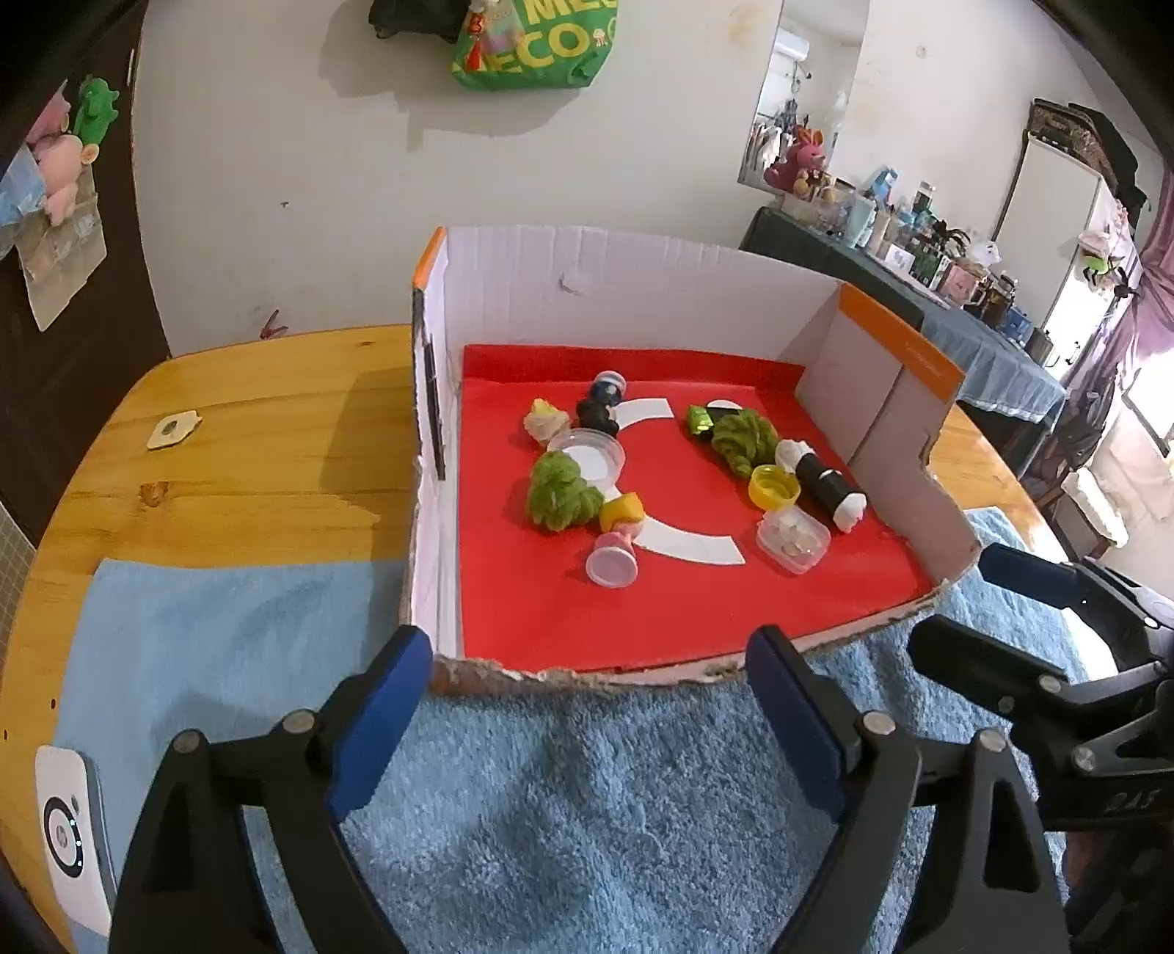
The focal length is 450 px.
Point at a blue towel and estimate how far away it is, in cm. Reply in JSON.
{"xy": [646, 820], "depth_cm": 13.4}
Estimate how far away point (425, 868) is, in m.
0.11
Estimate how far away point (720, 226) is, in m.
1.08
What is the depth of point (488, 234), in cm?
21.3
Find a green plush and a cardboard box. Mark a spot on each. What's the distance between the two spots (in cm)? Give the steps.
Green plush: at (560, 498), depth: about 19.8 cm
Cardboard box: at (878, 389), depth: about 24.9 cm
Offset across the image: about 22.1 cm
Depth offset = 24.9 - 19.8 = 5.1 cm
Straight-line distance = sqrt(offset across the image^2 + depth offset^2) = sqrt(22.1^2 + 5.1^2) = 22.7 cm
